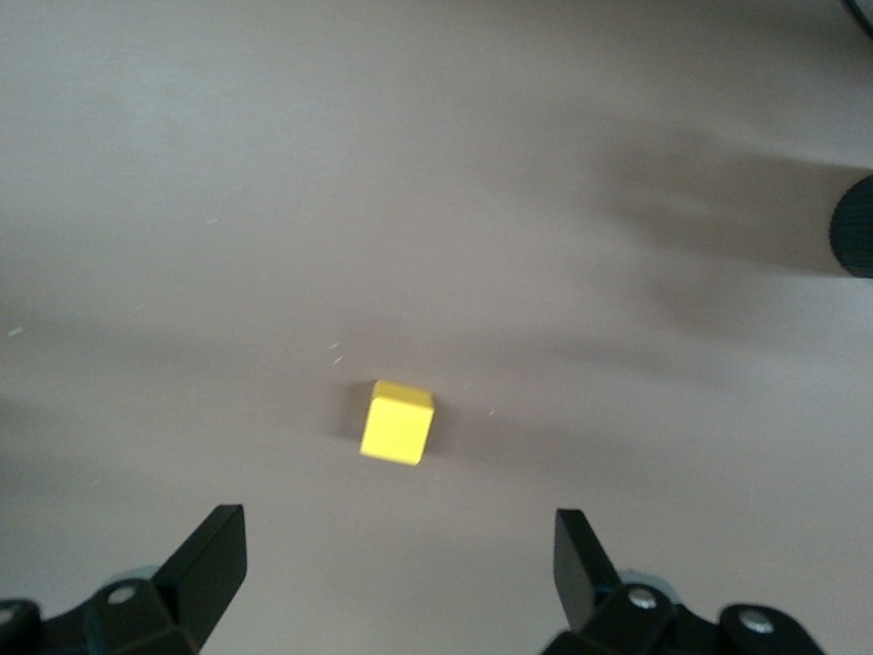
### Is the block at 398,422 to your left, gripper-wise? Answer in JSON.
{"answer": true}

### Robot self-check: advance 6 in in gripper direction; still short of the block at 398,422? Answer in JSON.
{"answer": true}

